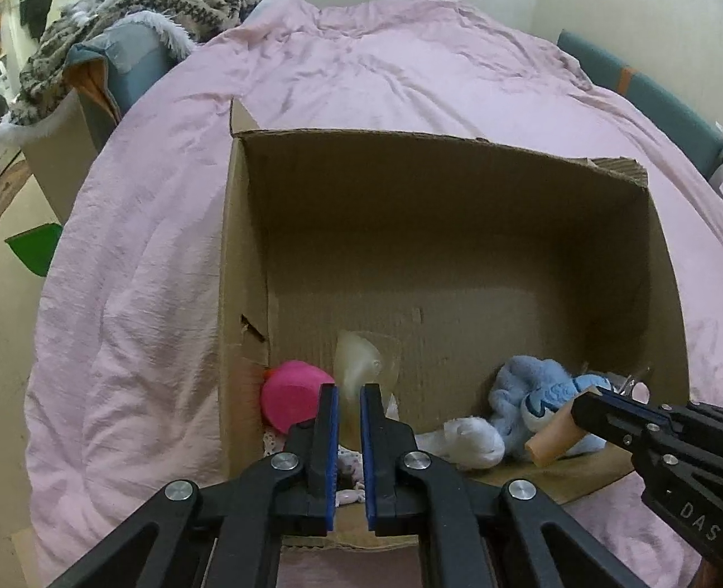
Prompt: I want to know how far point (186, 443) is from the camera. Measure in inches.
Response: 7.6

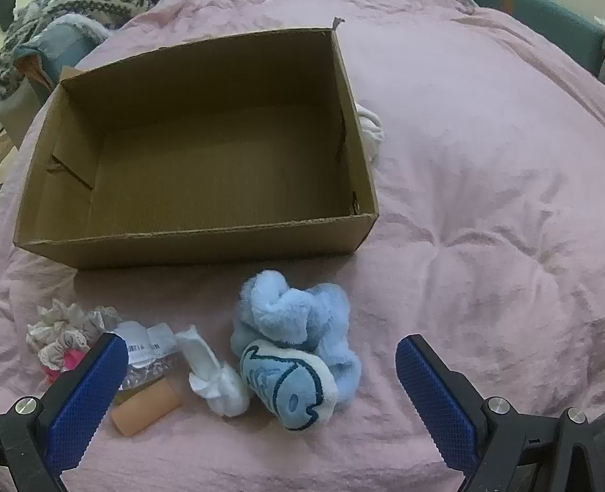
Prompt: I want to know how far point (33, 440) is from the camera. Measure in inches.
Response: 1.7

